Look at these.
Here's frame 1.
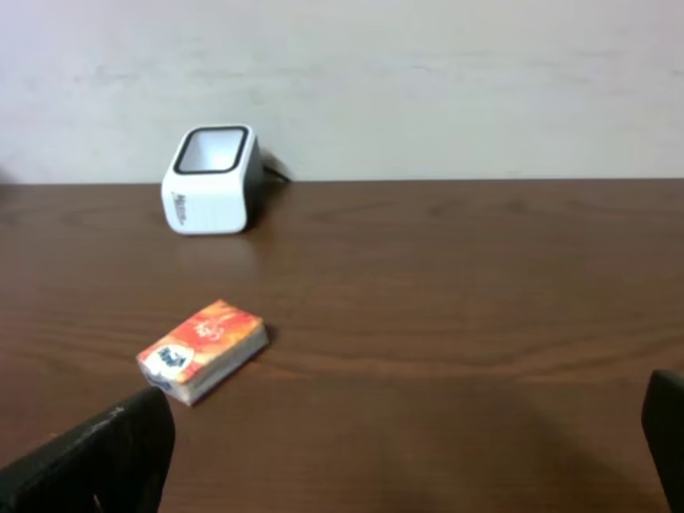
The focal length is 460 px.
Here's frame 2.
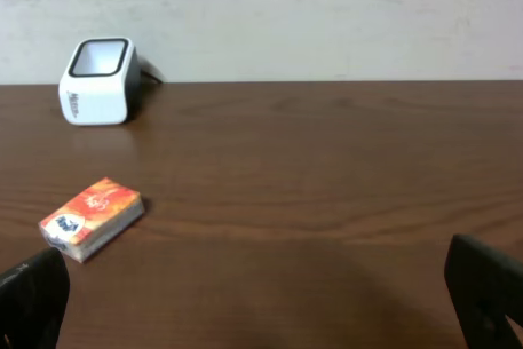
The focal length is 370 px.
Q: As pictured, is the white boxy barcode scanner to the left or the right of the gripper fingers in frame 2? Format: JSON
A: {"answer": "left"}
